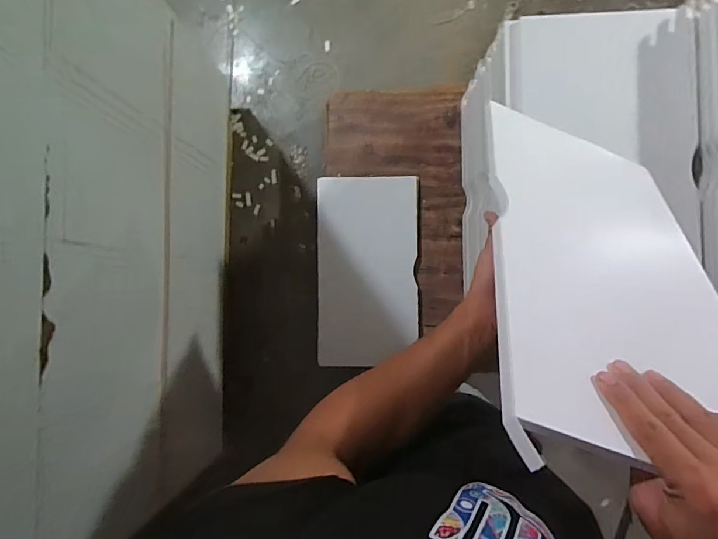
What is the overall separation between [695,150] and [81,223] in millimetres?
1078

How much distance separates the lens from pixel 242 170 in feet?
4.85

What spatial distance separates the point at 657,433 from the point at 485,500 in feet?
0.45

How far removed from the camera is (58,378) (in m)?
0.75

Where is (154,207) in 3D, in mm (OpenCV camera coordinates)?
(-458, -139, 1013)

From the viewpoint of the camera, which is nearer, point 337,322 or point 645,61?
point 645,61

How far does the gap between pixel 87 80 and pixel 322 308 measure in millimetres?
771

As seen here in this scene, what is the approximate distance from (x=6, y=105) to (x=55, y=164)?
110 millimetres

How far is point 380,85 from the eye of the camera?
4.912 ft

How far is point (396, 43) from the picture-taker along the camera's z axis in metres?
1.51

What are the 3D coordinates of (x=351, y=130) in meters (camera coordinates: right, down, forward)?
(-0.023, -0.417, 1.345)

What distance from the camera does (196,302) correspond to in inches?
48.88

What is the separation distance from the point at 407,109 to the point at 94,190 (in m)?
0.88

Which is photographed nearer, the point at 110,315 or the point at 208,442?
the point at 110,315

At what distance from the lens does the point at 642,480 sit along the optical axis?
35.4 cm

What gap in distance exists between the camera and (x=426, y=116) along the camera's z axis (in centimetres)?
133.3

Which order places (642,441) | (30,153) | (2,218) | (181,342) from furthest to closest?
1. (181,342)
2. (30,153)
3. (2,218)
4. (642,441)

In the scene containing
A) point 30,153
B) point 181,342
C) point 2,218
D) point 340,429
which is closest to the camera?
point 340,429

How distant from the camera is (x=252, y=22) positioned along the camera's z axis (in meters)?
1.54

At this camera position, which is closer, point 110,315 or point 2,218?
point 2,218

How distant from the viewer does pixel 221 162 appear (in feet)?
4.44

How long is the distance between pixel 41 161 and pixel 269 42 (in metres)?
1.06

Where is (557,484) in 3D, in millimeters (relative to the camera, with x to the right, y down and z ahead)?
(217, 234, 485)
